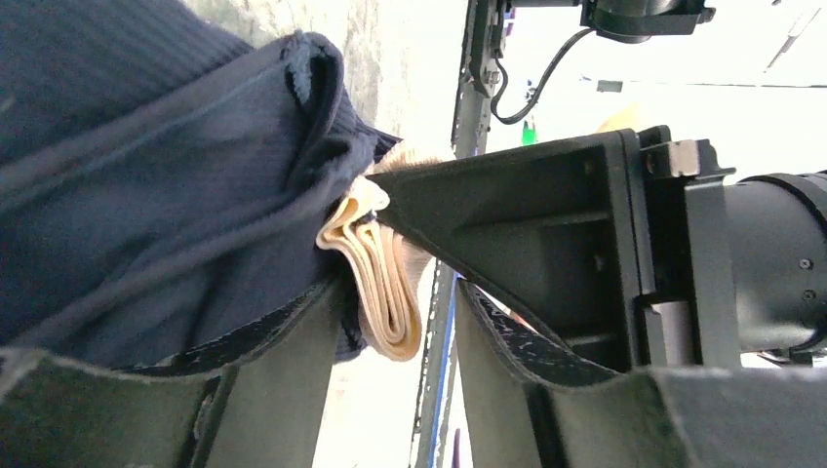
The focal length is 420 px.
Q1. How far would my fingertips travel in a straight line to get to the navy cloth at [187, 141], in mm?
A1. The navy cloth at [187, 141] is 84 millimetres away.

